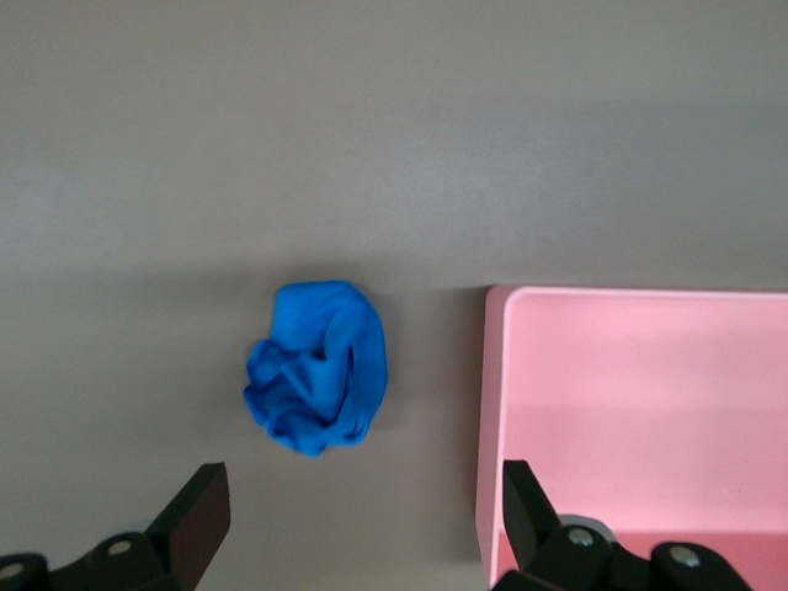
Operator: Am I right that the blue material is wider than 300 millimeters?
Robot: no
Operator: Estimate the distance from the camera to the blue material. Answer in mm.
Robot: approximately 363 millimeters
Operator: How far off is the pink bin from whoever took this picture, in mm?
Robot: approximately 407 millimeters
